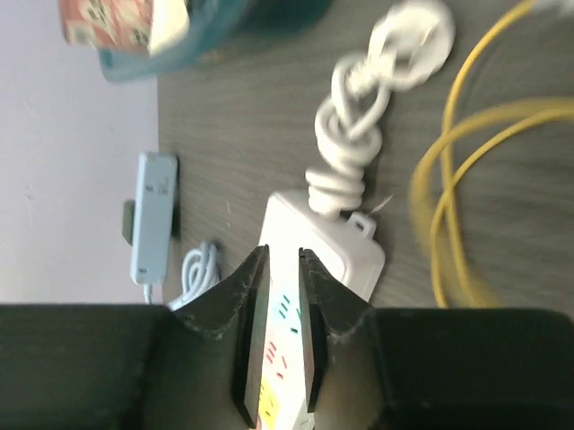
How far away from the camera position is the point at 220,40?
0.173 m

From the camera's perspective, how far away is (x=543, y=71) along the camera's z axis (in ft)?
0.408

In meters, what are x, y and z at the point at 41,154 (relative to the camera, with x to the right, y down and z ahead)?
(-0.356, -0.087, 0.501)

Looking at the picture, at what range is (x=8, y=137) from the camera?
476 mm

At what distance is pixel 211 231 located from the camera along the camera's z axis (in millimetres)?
389

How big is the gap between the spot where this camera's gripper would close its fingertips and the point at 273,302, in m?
0.088

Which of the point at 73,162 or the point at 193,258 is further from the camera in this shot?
the point at 73,162

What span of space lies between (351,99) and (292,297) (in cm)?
11.6

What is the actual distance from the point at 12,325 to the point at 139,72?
27.0 centimetres

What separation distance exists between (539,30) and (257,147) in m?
0.203

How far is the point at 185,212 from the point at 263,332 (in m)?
0.363

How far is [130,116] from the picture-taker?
0.551 metres

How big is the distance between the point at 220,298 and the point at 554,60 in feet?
0.451

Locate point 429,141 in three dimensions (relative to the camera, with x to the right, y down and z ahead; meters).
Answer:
(0.066, -0.034, 0.163)

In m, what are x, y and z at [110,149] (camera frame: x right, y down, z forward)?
(-0.279, -0.103, 0.549)

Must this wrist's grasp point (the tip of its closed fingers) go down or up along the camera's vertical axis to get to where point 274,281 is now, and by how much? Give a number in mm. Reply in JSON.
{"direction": "down", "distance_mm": 25}

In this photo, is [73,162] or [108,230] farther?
[108,230]

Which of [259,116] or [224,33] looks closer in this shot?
[224,33]

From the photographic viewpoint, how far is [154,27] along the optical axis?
318 mm

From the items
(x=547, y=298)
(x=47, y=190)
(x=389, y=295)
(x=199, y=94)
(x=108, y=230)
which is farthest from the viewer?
(x=108, y=230)

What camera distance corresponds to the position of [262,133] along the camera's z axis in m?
0.283

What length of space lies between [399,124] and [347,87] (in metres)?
0.032

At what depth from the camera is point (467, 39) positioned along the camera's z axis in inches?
5.70

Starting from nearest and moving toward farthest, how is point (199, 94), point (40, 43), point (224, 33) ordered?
point (224, 33)
point (199, 94)
point (40, 43)

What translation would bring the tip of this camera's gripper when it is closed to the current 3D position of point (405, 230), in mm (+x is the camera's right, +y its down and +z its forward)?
(63, -10, 29)

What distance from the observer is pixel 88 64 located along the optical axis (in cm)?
50.4

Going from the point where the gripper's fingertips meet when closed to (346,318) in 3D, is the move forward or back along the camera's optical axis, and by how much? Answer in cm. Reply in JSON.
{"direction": "back", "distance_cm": 7.5}
